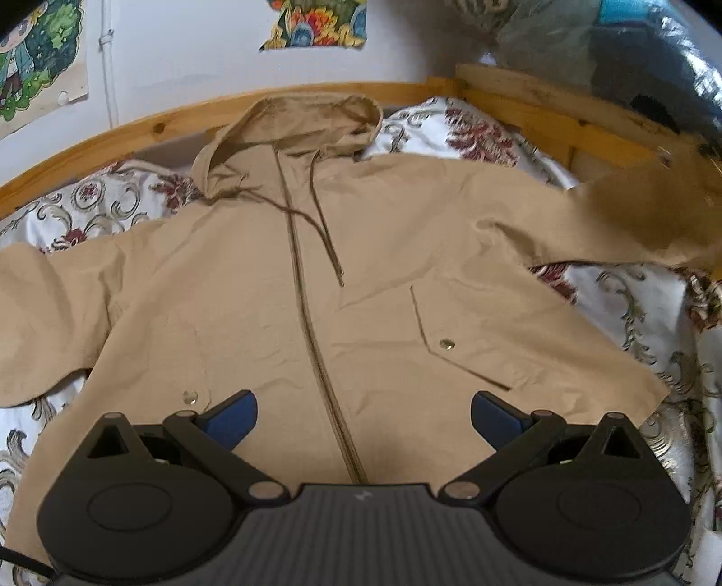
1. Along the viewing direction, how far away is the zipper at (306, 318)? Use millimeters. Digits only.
342
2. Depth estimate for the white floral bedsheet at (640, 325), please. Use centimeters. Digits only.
28.8
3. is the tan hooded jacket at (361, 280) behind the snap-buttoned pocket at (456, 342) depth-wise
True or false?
True.
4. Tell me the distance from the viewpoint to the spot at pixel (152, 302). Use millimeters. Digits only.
295
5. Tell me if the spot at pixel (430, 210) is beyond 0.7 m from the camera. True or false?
False.
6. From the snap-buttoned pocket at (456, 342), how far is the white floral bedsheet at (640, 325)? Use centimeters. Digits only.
23.1
